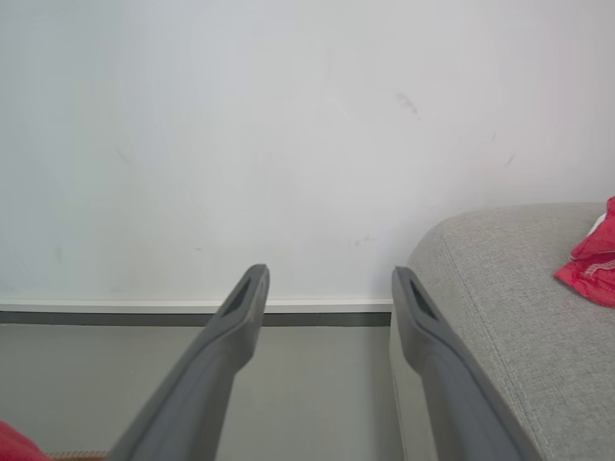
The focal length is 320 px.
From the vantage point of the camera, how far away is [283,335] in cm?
64.1

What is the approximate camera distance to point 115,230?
0.58 m

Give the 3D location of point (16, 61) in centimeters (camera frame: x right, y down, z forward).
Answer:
(-39.8, -23.2, 45.5)

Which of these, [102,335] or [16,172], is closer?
[16,172]

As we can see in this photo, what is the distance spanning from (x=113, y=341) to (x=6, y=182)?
0.35 meters

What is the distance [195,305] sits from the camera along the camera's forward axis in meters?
0.65

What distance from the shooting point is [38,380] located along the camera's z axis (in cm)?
59.7

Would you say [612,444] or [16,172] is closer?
[612,444]

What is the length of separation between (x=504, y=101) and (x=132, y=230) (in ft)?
2.05

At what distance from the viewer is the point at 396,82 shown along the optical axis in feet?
1.37

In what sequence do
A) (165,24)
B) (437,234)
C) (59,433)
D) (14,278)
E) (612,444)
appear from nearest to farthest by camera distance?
1. (612,444)
2. (437,234)
3. (165,24)
4. (59,433)
5. (14,278)

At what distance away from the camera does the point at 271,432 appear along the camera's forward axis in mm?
470

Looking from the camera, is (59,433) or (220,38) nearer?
(220,38)

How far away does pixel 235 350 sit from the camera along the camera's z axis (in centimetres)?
8.4

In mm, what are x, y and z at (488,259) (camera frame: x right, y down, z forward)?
(165, 26, 273)

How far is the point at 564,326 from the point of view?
0.631 feet

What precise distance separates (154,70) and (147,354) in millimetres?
511

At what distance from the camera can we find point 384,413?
47.9 centimetres

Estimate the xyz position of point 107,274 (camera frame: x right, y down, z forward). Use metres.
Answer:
(-0.393, 0.089, 0.638)

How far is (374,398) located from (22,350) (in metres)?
0.73

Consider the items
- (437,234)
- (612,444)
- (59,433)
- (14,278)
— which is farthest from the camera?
(14,278)

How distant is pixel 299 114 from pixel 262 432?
0.48 meters

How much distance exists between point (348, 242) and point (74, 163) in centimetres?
45.6
